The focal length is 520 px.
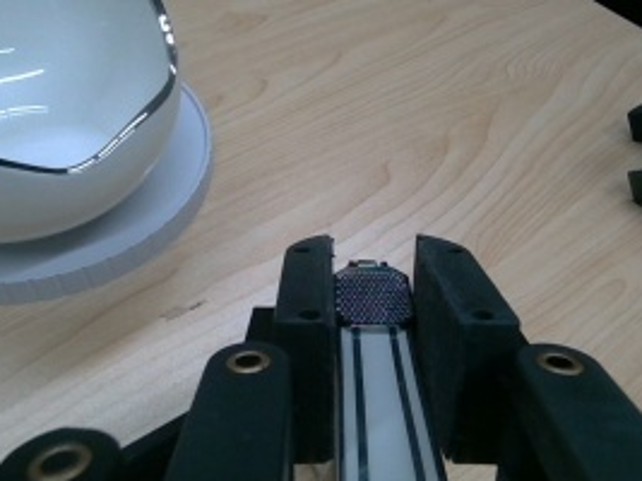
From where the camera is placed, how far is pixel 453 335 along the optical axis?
0.255 ft

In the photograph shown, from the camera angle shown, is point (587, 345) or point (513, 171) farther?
point (513, 171)

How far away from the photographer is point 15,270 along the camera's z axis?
0.681 ft

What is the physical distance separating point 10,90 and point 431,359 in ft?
0.761

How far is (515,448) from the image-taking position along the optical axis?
0.231 ft

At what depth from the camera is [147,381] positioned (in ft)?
0.662

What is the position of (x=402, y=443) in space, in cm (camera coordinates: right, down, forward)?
(1.2, 2.9, 7.3)

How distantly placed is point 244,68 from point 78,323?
0.195 metres

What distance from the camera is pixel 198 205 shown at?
25.6cm

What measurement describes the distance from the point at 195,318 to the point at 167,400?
0.037 m

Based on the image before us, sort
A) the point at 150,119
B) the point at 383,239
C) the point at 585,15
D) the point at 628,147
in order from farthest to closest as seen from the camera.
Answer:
1. the point at 585,15
2. the point at 628,147
3. the point at 383,239
4. the point at 150,119

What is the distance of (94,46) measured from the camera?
0.243 meters

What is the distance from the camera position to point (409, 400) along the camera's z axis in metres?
0.081

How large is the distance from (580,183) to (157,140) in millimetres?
247

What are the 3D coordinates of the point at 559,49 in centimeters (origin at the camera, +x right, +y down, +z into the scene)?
(18.8, -15.1, 41.3)

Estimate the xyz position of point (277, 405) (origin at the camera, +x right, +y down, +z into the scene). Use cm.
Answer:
(-0.5, 2.0, 6.2)

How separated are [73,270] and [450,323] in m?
0.178

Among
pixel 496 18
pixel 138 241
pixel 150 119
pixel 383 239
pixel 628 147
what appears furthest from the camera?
pixel 496 18

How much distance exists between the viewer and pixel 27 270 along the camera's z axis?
0.208 meters

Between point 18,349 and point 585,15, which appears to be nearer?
point 18,349

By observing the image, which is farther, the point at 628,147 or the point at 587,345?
the point at 628,147

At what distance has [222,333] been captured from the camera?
219 millimetres

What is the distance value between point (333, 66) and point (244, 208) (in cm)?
14.2
